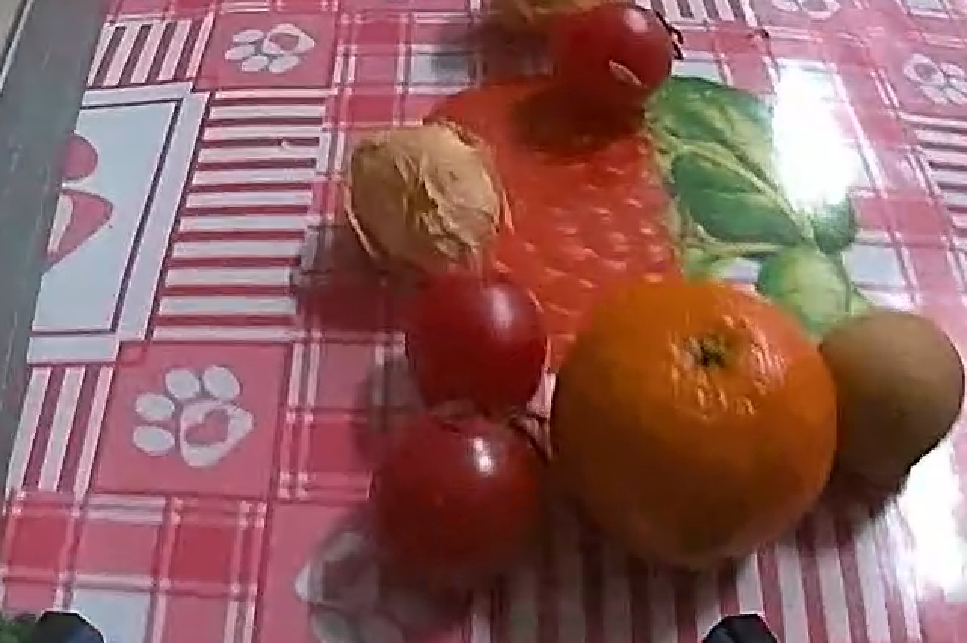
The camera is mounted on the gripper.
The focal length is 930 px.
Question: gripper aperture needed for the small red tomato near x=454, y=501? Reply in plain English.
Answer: Approximately 0.9 inches.

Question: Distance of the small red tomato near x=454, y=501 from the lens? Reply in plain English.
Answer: Somewhere near 4.7 inches.

